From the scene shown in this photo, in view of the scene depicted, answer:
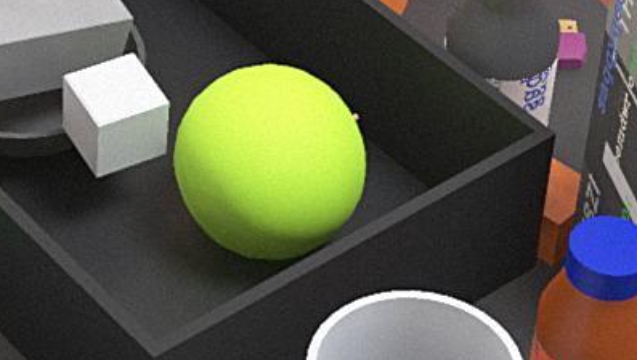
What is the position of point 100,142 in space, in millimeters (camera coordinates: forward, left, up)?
(919, 89, 15)

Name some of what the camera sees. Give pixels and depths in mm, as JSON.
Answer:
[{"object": "plug", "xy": [572, 47], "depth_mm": 1051}]

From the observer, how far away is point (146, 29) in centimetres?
105.7

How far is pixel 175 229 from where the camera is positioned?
37.82 inches

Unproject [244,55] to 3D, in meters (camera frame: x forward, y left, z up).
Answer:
(1.047, 0.034, 0.057)

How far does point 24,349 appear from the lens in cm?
90.2

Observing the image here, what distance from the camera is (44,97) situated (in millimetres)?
1013

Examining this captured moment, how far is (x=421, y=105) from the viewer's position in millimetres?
964

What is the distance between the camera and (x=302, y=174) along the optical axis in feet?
2.945

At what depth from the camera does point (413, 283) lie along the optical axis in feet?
2.952

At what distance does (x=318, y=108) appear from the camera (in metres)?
0.908
